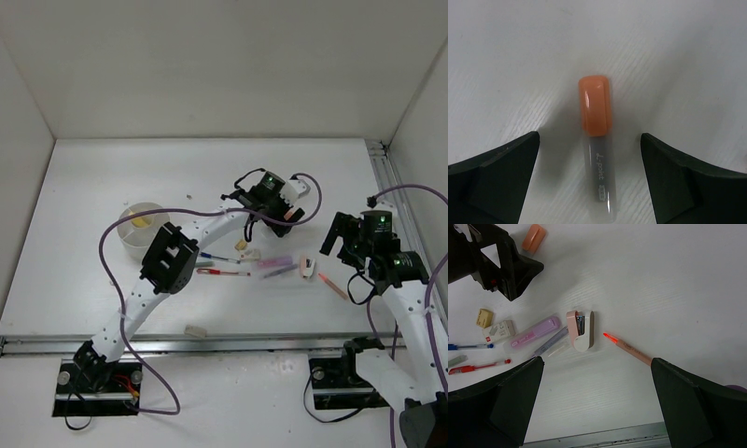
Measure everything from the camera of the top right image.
Prompt: Tell the distance of the fingers tips to the orange marker @ (596, 154).
Response: Distance is 16 millimetres.

